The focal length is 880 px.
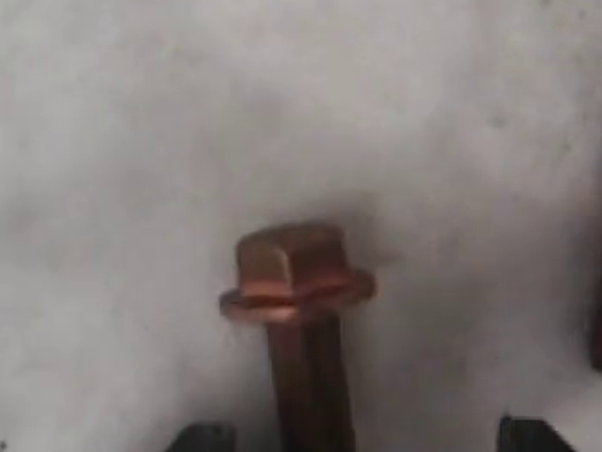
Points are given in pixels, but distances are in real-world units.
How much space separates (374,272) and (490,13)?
0.132ft

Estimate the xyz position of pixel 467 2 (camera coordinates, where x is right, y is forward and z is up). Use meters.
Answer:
(0.023, 0.123, 0.031)

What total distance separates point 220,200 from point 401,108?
0.028 metres

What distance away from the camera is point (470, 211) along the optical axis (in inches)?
4.94

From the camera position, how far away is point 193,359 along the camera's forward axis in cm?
12.0

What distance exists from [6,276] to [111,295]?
0.013 meters

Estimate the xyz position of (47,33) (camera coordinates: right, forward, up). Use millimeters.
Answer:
(-32, 114, 24)

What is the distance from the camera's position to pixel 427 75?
4.83 inches

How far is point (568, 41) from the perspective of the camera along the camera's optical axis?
126 mm

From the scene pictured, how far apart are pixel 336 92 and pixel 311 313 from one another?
0.031 metres

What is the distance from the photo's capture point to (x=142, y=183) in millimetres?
117

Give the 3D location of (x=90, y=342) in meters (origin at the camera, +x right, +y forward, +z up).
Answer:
(-0.027, 0.118, -0.015)

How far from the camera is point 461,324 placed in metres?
0.127

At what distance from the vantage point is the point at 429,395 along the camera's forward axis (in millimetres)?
127

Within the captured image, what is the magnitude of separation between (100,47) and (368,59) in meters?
0.035

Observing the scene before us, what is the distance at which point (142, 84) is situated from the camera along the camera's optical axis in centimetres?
11.6

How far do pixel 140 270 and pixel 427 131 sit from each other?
0.144ft

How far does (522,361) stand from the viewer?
129mm
